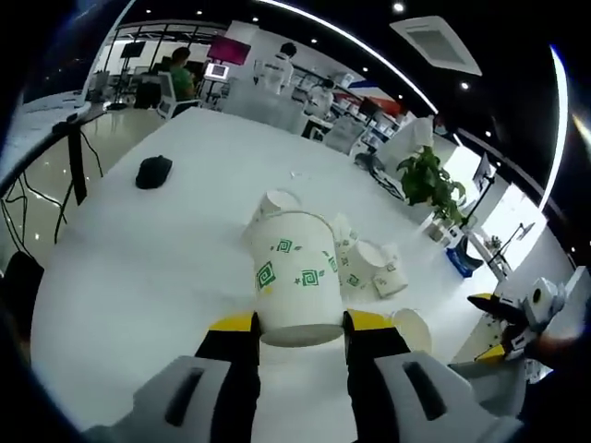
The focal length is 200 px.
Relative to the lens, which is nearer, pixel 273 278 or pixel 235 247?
pixel 273 278

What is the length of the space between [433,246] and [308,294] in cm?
78.4

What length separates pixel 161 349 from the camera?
12.3 cm

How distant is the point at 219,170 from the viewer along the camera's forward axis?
41.2 cm

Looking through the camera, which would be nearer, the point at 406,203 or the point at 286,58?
the point at 406,203

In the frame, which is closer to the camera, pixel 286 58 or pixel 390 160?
pixel 390 160

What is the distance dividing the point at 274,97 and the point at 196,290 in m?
1.055

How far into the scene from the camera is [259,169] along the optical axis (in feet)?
1.639

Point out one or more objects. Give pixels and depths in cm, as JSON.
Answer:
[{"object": "cup", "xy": [296, 277], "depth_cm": 10.4}]

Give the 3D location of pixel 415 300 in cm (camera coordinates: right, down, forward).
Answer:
(25.1, 17.4, 34.5)

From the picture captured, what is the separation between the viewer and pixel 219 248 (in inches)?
10.08

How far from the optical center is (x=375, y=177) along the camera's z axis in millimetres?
1041

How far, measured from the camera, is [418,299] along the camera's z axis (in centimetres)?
35.2

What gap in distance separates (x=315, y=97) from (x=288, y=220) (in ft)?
14.102

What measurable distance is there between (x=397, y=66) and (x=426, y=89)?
1032 millimetres

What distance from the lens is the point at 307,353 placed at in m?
0.190

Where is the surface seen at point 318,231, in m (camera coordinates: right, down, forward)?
(0.012, 0.007, 0.130)

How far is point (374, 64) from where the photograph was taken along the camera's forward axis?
3.679 meters
